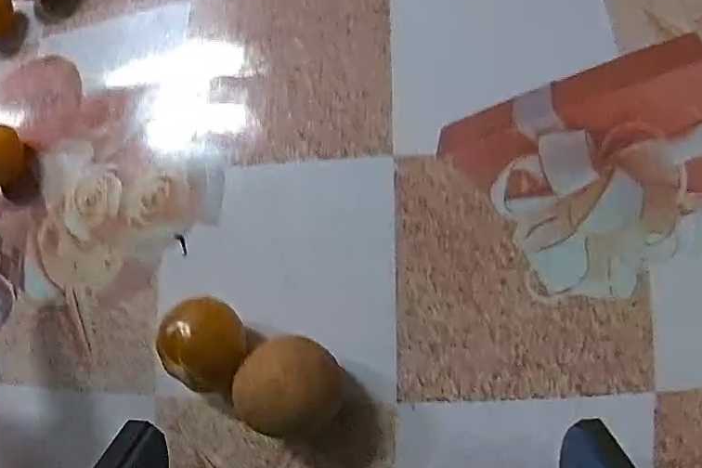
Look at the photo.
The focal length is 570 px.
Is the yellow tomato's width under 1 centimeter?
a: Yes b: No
b
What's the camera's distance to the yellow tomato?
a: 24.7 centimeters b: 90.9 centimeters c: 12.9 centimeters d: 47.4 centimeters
c
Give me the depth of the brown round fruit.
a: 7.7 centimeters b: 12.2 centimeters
b
